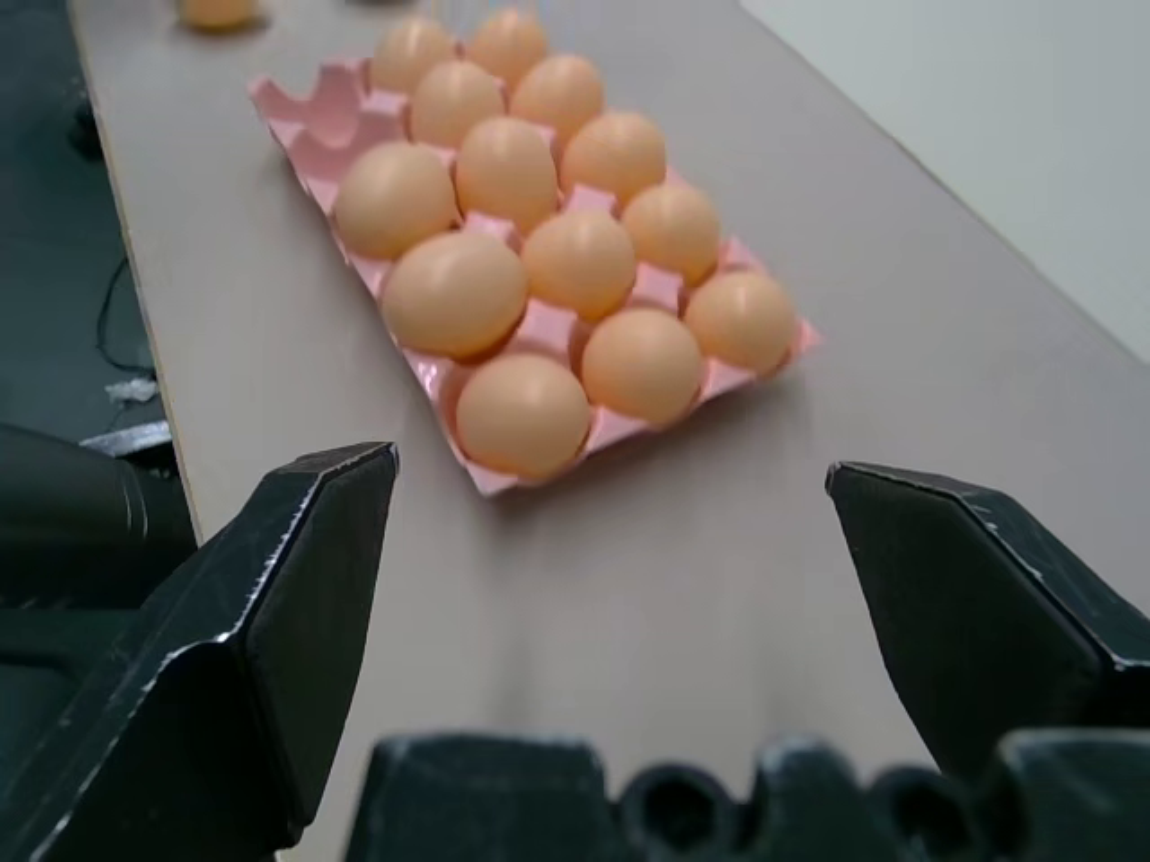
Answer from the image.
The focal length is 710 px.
Q1. What's the camera depth reading for the egg at pixel (453, 297)?
A1. approximately 22.3 cm

Q2. What gripper opening do I need for the egg at pixel (453, 297)?
A2. approximately 4.7 cm

